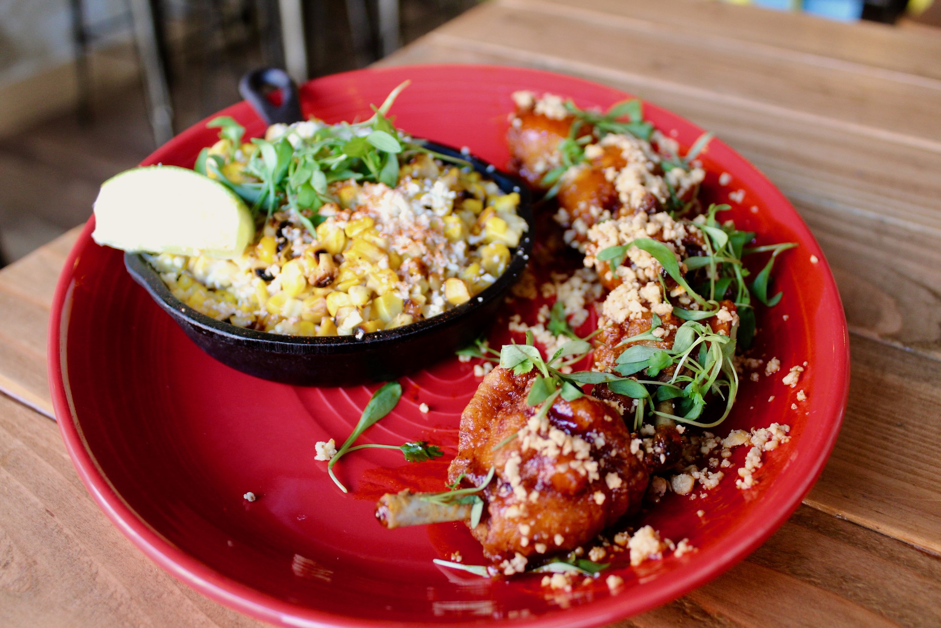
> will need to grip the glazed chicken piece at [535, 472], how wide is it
I'd estimate 5.7 cm.
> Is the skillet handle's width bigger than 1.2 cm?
yes
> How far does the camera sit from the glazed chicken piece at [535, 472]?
The depth is 27.9 cm.
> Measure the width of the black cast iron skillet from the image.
About 13.6 cm.
